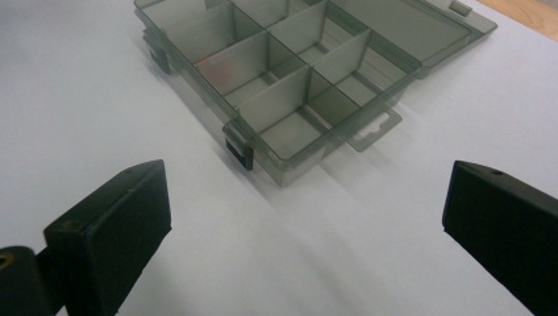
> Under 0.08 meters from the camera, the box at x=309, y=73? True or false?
false
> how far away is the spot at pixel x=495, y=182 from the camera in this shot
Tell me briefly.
0.075 meters, roughly.
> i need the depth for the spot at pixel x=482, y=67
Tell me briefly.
It's roughly 0.259 meters from the lens.
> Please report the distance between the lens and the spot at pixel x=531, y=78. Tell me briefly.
Depth: 0.253 meters.
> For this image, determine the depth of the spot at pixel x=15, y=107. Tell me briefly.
Estimated at 0.227 meters.
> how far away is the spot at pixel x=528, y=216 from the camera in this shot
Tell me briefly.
It's roughly 0.067 meters from the lens.
